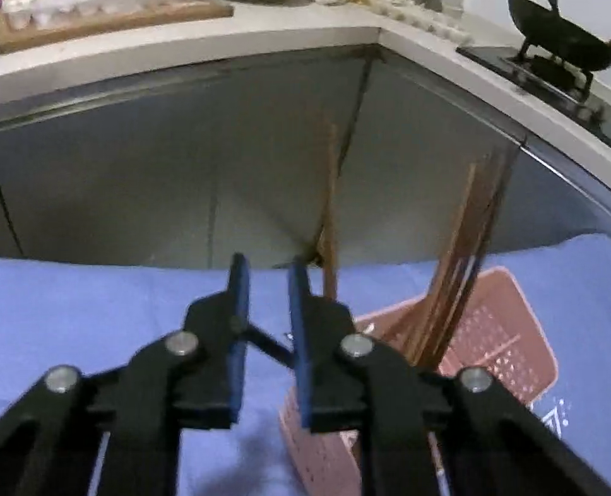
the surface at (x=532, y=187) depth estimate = 62.6 centimetres.
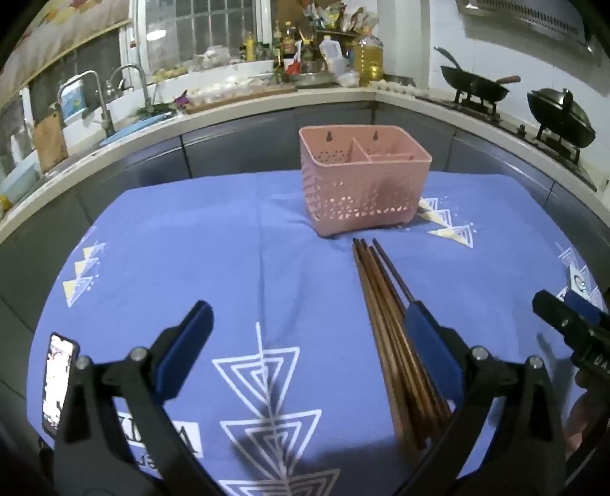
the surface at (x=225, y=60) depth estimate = 84.9 centimetres.
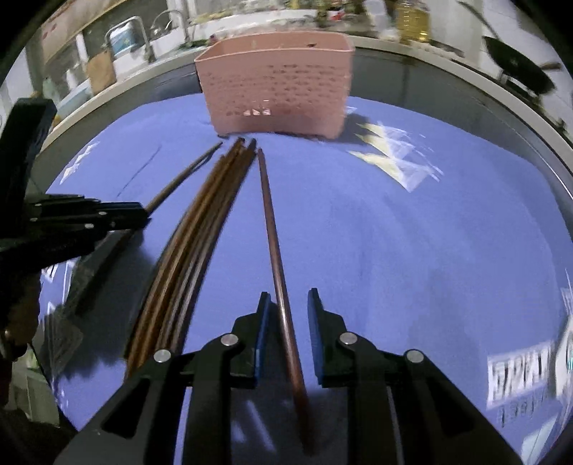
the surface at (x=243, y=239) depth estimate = 15.5 centimetres.
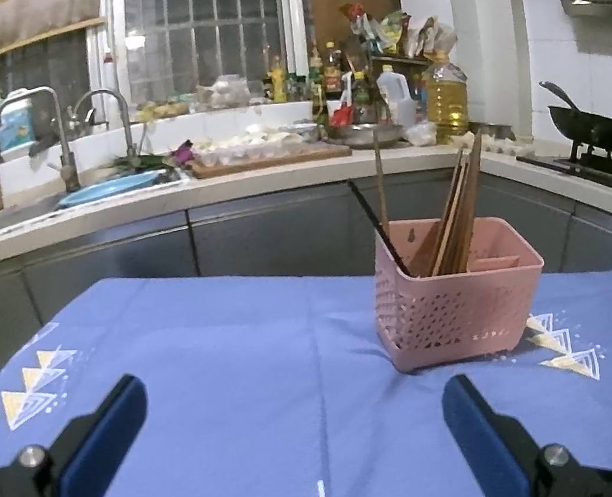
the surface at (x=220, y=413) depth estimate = 28.6 centimetres.
